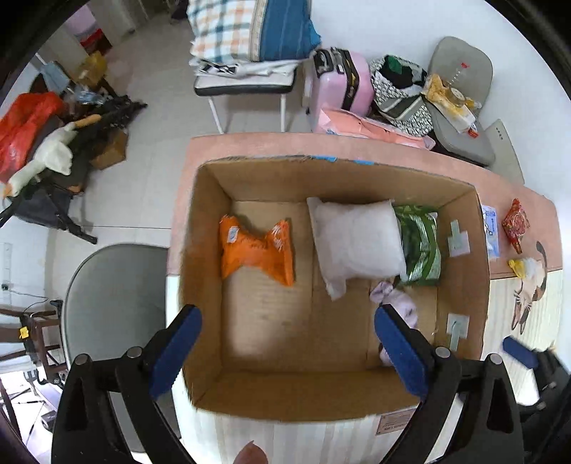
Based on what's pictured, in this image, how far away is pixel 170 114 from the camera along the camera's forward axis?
1.131 meters

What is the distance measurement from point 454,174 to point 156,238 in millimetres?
1236

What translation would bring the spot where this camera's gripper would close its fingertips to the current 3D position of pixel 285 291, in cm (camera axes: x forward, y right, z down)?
(15.0, -0.2, 3.1)

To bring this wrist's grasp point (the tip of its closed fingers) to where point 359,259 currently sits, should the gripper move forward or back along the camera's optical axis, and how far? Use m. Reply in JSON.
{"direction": "forward", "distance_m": 0.104}

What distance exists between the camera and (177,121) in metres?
1.120

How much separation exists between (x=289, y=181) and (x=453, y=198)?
220 mm

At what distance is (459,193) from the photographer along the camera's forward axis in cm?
21.0

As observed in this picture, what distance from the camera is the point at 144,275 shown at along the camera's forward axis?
0.280m

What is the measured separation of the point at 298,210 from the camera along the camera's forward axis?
11.56 inches

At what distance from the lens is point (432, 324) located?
25.8 cm

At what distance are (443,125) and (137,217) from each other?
1.591 m

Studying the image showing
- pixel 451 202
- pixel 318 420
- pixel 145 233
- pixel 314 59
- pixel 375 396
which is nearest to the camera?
pixel 318 420

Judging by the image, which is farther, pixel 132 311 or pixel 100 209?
pixel 100 209

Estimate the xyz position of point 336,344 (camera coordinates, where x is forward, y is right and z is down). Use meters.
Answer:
(0.262, 0.066, 0.138)

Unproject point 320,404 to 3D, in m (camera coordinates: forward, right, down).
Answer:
(0.177, 0.035, 0.168)

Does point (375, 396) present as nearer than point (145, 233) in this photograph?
Yes

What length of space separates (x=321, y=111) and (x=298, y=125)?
39.6 cm

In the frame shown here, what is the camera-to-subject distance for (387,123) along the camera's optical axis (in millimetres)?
732

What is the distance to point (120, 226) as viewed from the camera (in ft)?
3.360

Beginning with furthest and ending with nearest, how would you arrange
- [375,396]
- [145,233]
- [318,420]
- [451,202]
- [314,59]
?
[145,233], [314,59], [451,202], [375,396], [318,420]

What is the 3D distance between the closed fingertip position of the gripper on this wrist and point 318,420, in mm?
135

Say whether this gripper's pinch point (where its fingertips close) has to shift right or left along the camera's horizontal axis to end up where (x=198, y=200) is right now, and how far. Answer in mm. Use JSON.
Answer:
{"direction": "left", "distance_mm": 92}

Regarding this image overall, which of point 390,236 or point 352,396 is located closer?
point 352,396

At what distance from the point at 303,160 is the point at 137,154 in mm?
1421

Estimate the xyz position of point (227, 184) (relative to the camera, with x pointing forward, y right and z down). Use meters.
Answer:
(0.246, -0.070, -0.067)

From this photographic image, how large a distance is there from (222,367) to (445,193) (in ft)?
1.233

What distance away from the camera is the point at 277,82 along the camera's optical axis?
0.669 meters
